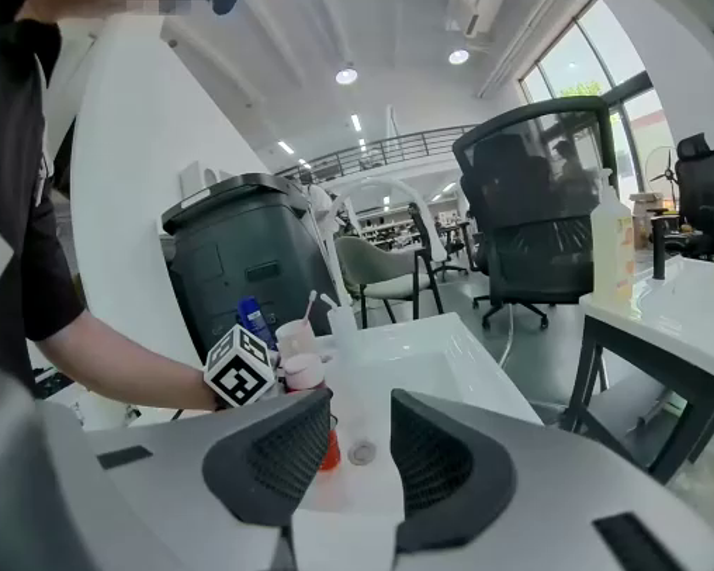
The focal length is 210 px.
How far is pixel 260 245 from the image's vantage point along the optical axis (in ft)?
2.159

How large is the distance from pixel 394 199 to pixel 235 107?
4.978m

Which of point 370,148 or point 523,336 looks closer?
point 523,336

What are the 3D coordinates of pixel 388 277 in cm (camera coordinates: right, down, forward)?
(16.2, -4.0, 108.1)

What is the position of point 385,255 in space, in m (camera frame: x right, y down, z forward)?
(0.140, -0.148, 1.028)

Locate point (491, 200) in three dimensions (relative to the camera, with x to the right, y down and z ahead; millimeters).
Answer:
(441, -283, 607)

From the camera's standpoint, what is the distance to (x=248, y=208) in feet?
2.093

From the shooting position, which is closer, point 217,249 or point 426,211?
point 426,211

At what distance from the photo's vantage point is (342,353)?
452 millimetres

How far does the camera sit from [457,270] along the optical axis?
117.88 inches

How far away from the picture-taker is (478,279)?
7.711 ft

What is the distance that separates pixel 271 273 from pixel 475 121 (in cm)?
686.8

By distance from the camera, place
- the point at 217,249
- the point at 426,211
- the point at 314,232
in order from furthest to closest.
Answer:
1. the point at 314,232
2. the point at 217,249
3. the point at 426,211

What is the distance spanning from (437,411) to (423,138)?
6.392 m

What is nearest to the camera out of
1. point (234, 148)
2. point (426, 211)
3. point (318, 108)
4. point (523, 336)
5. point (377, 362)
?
point (426, 211)

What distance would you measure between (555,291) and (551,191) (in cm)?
30.3

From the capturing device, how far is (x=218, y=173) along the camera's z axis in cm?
180.1

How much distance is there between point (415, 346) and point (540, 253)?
1.764 feet

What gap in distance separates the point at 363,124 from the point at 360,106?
47.7 cm

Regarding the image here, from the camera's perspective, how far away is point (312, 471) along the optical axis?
0.088 m

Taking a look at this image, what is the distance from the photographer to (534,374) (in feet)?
2.494

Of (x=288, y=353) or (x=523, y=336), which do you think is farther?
(x=523, y=336)

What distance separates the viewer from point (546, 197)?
0.471 m
